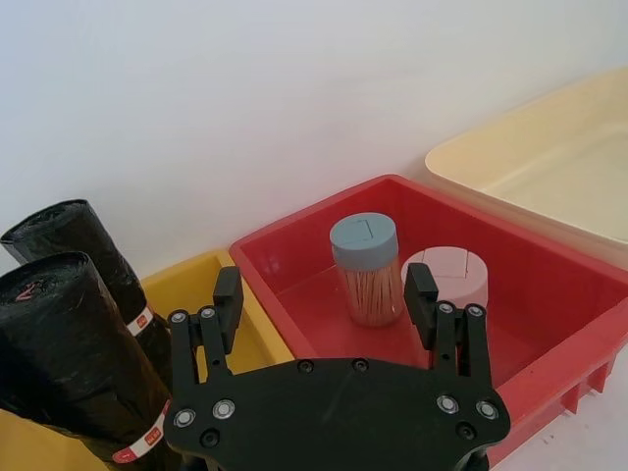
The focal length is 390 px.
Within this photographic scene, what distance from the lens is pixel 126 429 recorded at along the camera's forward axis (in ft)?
0.601

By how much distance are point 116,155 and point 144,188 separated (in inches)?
1.21

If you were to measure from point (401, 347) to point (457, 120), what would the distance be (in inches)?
10.74

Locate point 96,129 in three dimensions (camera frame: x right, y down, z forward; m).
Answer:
(-0.149, -0.075, 0.264)

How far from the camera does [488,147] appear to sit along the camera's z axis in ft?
1.422

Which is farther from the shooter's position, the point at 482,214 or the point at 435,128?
the point at 435,128

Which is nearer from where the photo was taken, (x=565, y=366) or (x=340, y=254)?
(x=565, y=366)

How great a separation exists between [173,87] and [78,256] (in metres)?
0.158

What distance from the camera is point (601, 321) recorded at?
7.89 inches

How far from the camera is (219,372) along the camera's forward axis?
127 millimetres

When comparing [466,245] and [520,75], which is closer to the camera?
[466,245]

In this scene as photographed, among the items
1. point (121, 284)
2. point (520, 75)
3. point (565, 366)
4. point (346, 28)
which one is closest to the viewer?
point (565, 366)

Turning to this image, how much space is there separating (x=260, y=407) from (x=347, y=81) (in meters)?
0.315

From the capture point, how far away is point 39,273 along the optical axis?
17.0 cm

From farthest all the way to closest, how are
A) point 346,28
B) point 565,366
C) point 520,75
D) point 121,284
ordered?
point 520,75
point 346,28
point 121,284
point 565,366

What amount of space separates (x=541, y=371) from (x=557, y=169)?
35.5cm

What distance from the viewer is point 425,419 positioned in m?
0.097

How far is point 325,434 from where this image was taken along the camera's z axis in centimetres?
9.4

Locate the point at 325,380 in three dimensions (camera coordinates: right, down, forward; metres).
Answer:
(0.003, 0.040, 0.109)

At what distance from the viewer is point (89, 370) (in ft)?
0.540

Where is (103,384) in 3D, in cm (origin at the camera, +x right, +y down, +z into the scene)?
(-9.3, 6.5, 17.0)

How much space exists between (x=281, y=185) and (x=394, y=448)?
28.2 centimetres

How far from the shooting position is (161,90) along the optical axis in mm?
277
